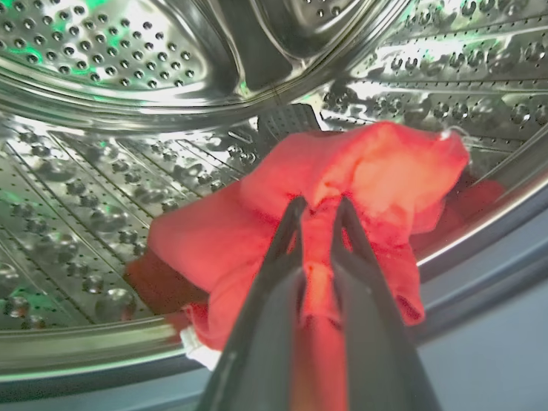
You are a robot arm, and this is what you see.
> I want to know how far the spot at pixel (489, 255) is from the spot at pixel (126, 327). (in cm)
Somewhere around 17.2 centimeters.
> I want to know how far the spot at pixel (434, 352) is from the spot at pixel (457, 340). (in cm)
Somewhere around 1.1 centimeters.
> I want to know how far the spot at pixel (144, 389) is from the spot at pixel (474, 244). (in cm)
Somewhere around 16.1 centimeters.
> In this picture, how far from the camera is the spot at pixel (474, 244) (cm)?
It's about 16.2 centimeters away.
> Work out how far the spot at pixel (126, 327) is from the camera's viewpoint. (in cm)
Somewhere near 18.5 centimeters.
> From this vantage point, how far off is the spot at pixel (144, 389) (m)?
It's roughly 0.171 meters from the lens.
